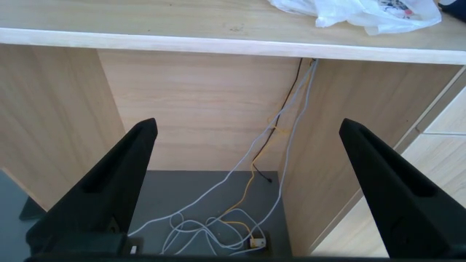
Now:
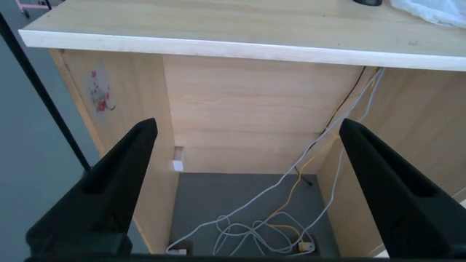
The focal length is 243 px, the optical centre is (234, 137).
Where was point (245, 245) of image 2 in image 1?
[195, 241]
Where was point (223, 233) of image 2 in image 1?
[175, 230]
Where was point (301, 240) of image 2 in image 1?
[251, 236]
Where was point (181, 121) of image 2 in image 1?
[130, 118]
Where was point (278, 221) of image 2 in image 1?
[232, 218]
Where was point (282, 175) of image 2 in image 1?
[242, 172]
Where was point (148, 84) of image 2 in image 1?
[68, 80]
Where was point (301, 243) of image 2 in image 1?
[252, 239]
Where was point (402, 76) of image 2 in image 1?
[328, 69]
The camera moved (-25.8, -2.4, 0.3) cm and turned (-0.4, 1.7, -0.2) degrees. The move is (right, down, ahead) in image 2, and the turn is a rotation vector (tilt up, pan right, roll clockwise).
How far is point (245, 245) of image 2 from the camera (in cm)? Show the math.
Match in image 1: (195, 241)
Lens distortion: small
Corrected for the turn = (195, 241) rotated by (0.4, -1.7, 0.2) degrees = (187, 239)
Shift in x = 187 − 245 = -58 px
Pixels from centre = 187 − 234 = -47 px
Depth = (focal length × move right − pixels from centre × move ahead) ÷ shift = (243 × (-25.8) − (-47) × 0.3) ÷ (-58) = (-6269.4 − (-14.1)) ÷ (-58) = -6255.3 ÷ (-58) = 107.9 cm
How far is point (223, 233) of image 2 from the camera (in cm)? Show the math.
Match in image 1: (175, 230)
Lens distortion: small
Corrected for the turn = (175, 230) rotated by (0.4, -1.7, 0.2) degrees = (167, 229)
Shift in x = 167 − 223 = -56 px
Pixels from centre = 167 − 234 = -67 px
Depth = (focal length × move right − pixels from centre × move ahead) ÷ shift = (243 × (-25.8) − (-67) × 0.3) ÷ (-56) = (-6269.4 − (-20.1)) ÷ (-56) = -6249.3 ÷ (-56) = 111.6 cm
